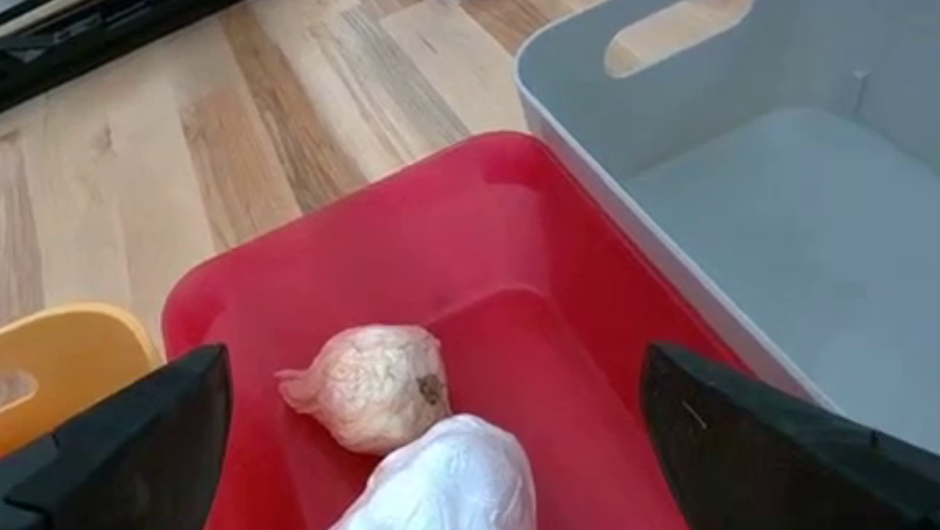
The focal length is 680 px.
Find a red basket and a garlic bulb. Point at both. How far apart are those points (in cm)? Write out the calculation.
Red basket: pixel (472, 249), depth ≈ 23.8 cm
Garlic bulb: pixel (369, 389), depth ≈ 19.9 cm
Offset across the image ≈ 5.5 cm
Depth offset = 23.8 - 19.9 = 3.9 cm
Straight-line distance = √(offset across the image² + depth offset²) = √(5.5² + 3.9²) = 6.7 cm
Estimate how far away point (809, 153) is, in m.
0.25
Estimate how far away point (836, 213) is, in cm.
23.4
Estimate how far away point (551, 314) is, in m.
0.24
